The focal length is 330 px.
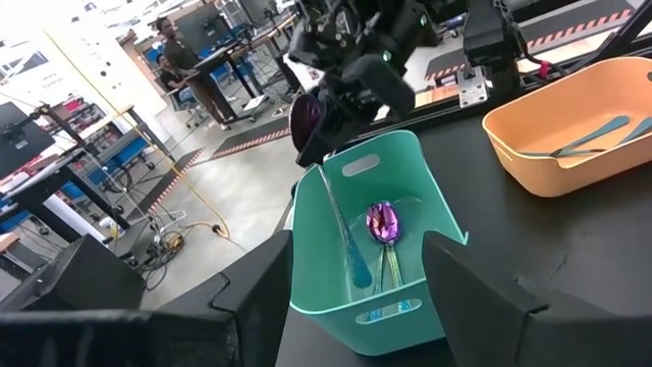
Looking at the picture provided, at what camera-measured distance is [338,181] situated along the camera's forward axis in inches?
20.52

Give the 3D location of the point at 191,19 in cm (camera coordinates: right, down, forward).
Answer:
(-169.4, -204.3, 402.0)

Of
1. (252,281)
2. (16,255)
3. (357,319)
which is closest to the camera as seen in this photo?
(252,281)

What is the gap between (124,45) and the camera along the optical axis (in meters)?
4.748

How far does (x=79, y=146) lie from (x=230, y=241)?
158.8cm

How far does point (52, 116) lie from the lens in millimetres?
2661

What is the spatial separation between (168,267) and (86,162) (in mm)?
1364

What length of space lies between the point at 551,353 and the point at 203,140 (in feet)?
17.846

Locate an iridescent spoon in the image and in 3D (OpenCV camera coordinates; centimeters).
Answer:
(328, 194), at (-0.1, 1.2, 52.0)

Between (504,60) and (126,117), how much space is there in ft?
16.585

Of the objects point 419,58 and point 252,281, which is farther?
point 419,58

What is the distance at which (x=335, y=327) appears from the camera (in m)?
0.308

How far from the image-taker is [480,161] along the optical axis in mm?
524

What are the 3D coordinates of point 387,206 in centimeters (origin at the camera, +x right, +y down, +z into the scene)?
(8.5, 2.9, 47.8)

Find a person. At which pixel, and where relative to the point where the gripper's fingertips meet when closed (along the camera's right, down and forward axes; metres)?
(174, 51), offset (-1.935, -1.701, 3.979)

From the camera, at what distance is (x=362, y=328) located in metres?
0.308

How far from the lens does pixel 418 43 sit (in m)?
0.346

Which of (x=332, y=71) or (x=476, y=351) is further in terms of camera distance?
(x=332, y=71)

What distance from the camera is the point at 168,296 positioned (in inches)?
90.99
